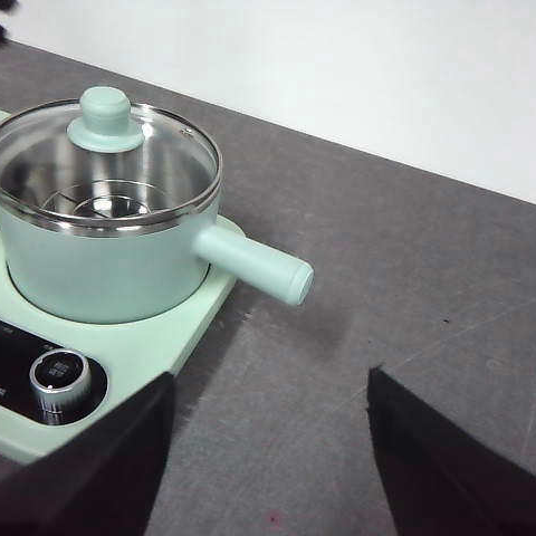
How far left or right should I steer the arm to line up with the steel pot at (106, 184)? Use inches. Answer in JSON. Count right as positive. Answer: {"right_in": -5.1}
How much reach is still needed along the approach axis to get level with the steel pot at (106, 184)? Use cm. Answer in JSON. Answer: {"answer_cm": 29.5}
